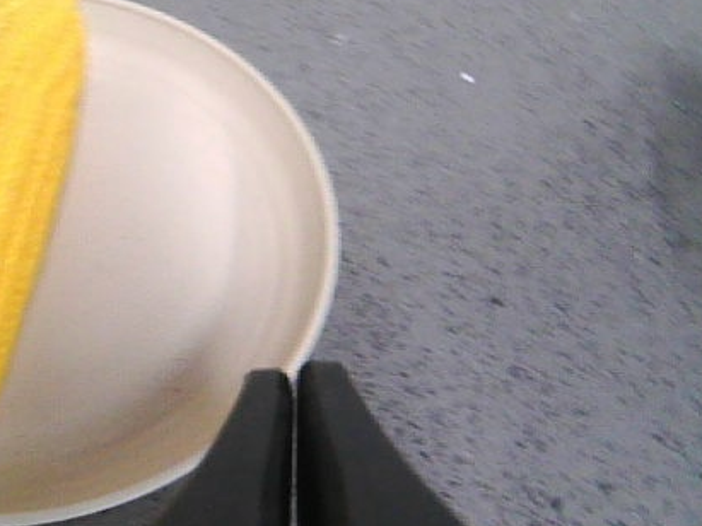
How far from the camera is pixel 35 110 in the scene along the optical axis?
0.248 m

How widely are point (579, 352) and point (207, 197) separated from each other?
0.140m

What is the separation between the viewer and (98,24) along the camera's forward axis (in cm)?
30.6

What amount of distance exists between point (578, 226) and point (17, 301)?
209 mm

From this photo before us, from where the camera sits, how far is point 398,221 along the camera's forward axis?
1.033 feet

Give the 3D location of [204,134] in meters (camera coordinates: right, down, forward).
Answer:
(-0.053, -0.047, 0.301)

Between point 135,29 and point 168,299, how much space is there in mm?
109

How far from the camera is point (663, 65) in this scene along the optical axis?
0.398 meters

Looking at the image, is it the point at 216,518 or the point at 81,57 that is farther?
the point at 81,57

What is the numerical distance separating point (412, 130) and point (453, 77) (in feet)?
0.128

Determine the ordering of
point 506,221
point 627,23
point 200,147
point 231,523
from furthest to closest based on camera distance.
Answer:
1. point 627,23
2. point 506,221
3. point 200,147
4. point 231,523

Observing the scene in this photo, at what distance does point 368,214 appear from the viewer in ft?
1.028

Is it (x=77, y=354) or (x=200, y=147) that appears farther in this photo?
(x=200, y=147)

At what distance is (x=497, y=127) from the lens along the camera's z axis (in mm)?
352

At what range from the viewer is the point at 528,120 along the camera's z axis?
35.9cm

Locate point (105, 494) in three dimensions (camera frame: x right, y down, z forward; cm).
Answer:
(-6.3, 5.9, 21.8)

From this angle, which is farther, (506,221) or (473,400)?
(506,221)

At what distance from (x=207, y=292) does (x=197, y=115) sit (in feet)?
0.235

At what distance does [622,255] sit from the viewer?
0.330 m

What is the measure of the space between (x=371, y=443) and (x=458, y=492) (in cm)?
18.0

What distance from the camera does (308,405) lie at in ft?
0.339

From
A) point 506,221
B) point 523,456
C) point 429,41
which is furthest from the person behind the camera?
point 429,41

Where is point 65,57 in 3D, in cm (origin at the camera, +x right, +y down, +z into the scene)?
(-9.4, -6.8, 26.9)
